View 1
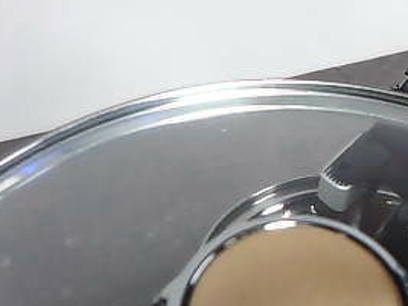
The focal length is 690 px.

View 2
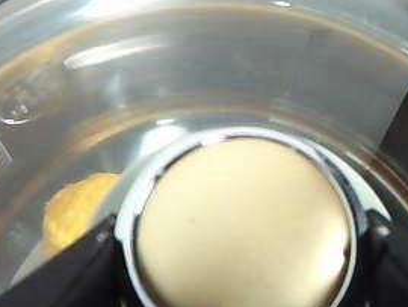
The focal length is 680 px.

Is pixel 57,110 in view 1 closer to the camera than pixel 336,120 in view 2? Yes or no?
no
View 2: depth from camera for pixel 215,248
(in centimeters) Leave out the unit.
11.1
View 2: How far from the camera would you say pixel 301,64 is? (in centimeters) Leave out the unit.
23.5
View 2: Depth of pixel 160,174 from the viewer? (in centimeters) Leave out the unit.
11.9
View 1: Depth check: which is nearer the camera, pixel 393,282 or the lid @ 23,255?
pixel 393,282
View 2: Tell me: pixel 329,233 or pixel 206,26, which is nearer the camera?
pixel 329,233
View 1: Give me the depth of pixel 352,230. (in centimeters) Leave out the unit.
11.8
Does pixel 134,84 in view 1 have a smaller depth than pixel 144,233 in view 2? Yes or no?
no
